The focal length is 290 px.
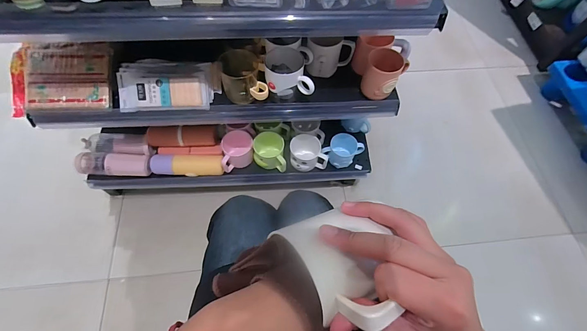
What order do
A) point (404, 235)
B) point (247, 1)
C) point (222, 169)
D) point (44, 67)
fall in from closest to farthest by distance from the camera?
1. point (404, 235)
2. point (247, 1)
3. point (44, 67)
4. point (222, 169)

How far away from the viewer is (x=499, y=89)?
133.3cm

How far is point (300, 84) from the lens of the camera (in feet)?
2.152

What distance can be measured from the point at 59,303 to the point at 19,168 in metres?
0.576

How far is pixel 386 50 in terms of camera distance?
67.4 cm

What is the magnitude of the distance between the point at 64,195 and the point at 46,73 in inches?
28.55

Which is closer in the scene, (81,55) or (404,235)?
(404,235)

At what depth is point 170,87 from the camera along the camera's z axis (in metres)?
0.671

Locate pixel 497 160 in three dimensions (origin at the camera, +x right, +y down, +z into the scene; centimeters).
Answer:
(90.0, -2.1, 129.7)

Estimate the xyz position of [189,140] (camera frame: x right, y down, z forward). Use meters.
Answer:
(-0.317, -0.076, 0.900)

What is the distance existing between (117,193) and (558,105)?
77.20 inches

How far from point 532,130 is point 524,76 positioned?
30.1cm

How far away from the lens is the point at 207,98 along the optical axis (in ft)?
2.283

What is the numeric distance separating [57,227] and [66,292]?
0.425 m

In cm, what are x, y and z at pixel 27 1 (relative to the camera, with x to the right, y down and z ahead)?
(-41.8, -25.7, 46.2)

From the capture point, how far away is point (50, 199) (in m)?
1.167

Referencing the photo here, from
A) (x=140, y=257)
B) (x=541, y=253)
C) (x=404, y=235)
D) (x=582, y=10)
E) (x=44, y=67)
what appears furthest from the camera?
(x=582, y=10)

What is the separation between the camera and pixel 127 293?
0.950 meters

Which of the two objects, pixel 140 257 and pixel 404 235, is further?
pixel 140 257

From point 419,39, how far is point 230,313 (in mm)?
1600

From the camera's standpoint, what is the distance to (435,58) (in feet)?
4.794

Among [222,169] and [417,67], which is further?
[417,67]

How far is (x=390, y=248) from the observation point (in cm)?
19.4
